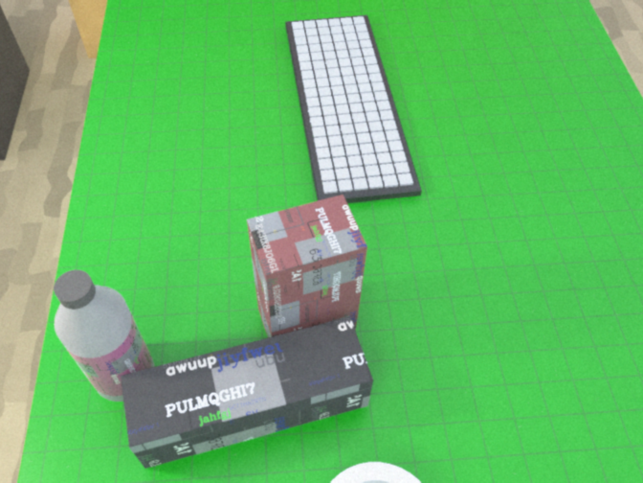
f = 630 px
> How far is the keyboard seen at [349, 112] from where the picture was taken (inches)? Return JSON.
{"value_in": 33.6}
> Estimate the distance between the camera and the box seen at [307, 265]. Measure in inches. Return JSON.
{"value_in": 21.1}
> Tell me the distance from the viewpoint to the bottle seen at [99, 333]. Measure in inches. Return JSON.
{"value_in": 20.7}
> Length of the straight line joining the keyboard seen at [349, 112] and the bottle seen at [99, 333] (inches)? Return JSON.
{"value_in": 18.5}
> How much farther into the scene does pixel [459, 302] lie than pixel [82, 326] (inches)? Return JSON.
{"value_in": 7.2}
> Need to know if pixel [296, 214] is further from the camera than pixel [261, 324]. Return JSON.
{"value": false}
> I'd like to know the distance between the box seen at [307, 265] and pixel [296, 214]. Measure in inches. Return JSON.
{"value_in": 2.1}
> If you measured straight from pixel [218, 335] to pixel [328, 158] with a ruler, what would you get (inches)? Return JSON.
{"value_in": 10.7}
